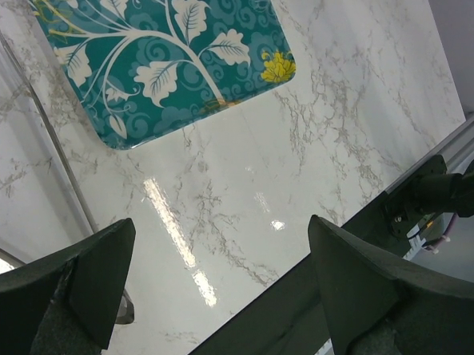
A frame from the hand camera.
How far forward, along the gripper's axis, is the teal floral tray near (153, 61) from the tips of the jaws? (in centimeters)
Around 22.5 centimeters forward.
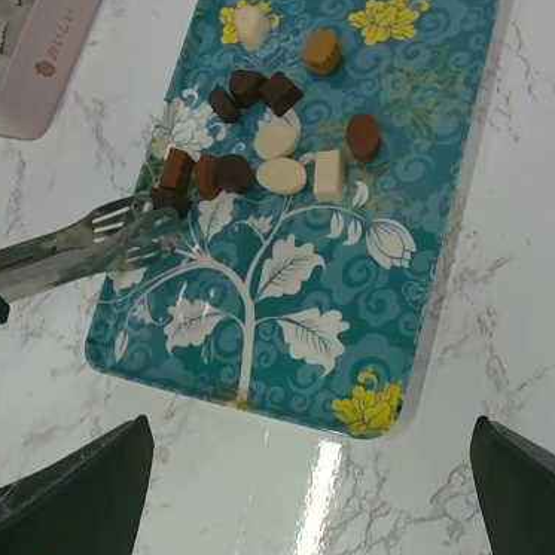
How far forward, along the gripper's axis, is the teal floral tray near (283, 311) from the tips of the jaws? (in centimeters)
Around 22.1 centimeters forward.
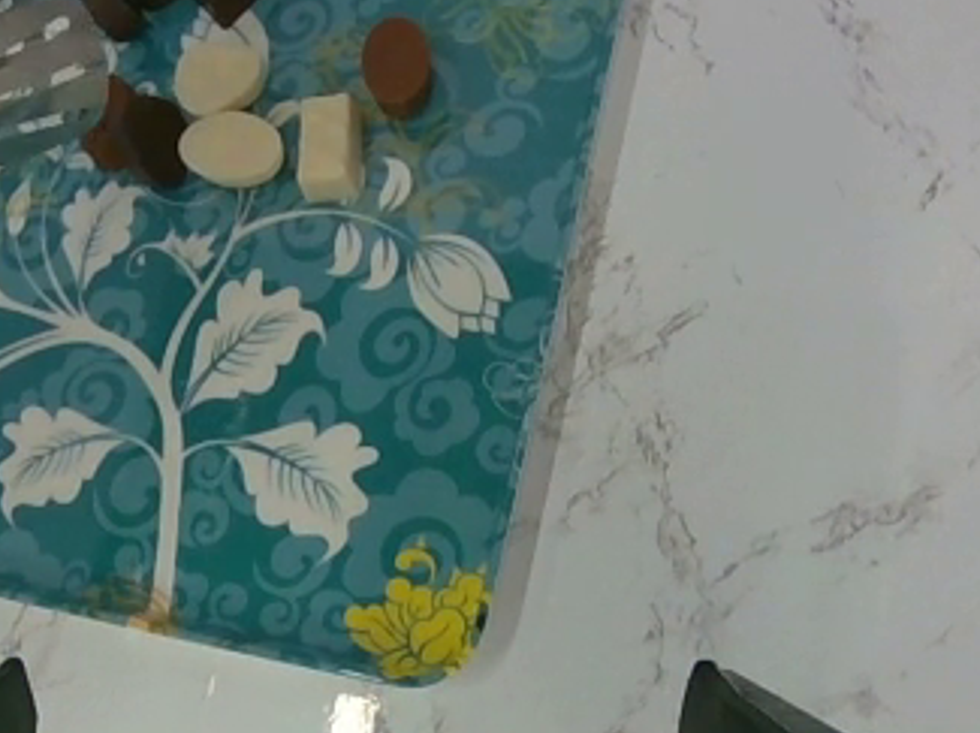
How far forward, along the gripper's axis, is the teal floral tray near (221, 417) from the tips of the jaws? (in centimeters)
Around 22.7 centimeters forward.
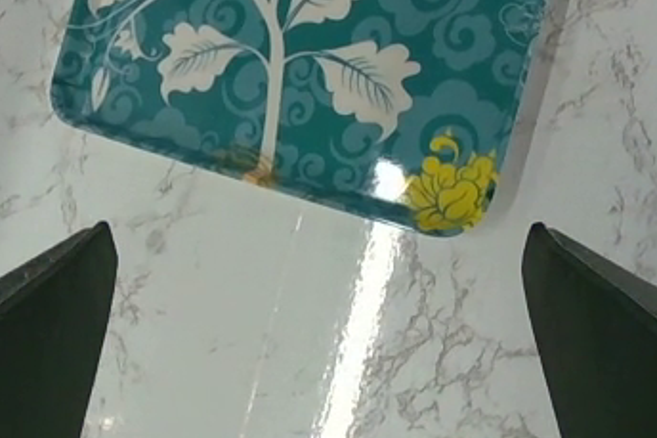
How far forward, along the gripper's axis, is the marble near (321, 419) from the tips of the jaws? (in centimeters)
Around 5.1 centimeters forward.
